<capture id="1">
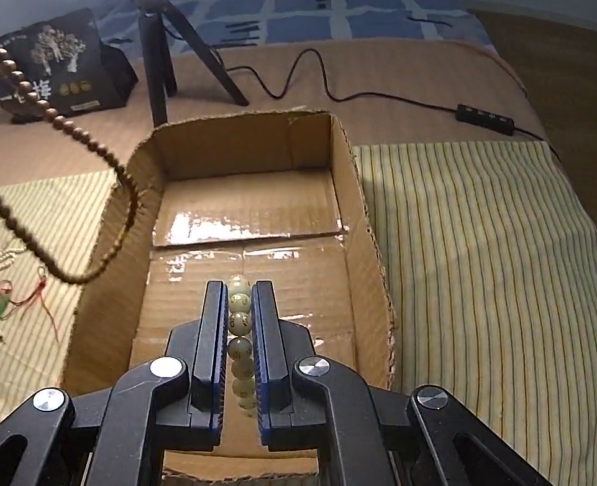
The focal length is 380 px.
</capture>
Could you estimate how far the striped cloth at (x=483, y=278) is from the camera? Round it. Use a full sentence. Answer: Seen from the camera, the striped cloth at (x=483, y=278) lies at a depth of 0.27 m.
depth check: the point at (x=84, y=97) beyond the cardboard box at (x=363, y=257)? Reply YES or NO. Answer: YES
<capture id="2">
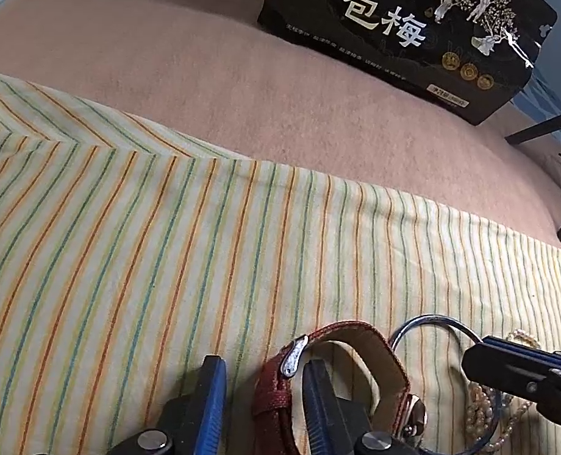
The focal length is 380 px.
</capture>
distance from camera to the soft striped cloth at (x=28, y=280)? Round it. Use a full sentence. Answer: From the lens, the soft striped cloth at (x=28, y=280) is about 0.11 m away.
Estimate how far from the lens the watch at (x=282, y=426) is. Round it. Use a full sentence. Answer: As far as I can tell, the watch at (x=282, y=426) is 0.10 m from the camera.
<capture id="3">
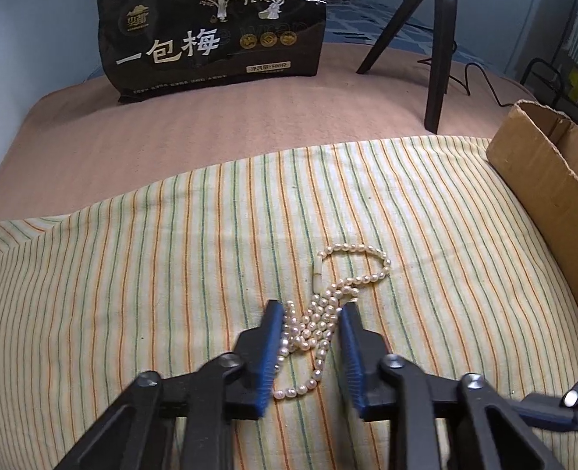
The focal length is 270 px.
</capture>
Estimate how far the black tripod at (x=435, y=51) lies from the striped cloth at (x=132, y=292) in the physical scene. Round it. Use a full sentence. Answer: distance from the striped cloth at (x=132, y=292) to the black tripod at (x=435, y=51) is roughly 0.30 m
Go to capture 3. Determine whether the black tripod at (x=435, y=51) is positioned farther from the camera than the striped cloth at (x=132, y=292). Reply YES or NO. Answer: YES
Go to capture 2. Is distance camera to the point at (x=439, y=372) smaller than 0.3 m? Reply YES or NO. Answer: YES
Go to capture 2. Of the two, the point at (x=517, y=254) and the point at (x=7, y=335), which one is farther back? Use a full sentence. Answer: Out of the point at (x=517, y=254) and the point at (x=7, y=335), the one further from the camera is the point at (x=517, y=254).
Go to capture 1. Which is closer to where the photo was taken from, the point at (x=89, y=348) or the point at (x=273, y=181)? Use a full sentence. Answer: Of the point at (x=273, y=181) and the point at (x=89, y=348), the one nearer the lens is the point at (x=89, y=348).
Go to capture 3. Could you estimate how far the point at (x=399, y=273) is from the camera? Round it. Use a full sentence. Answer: The range from the camera to the point at (x=399, y=273) is 0.13 m.
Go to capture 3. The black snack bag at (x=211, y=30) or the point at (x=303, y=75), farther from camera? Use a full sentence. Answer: Measured from the camera, the farther of the black snack bag at (x=211, y=30) and the point at (x=303, y=75) is the point at (x=303, y=75).
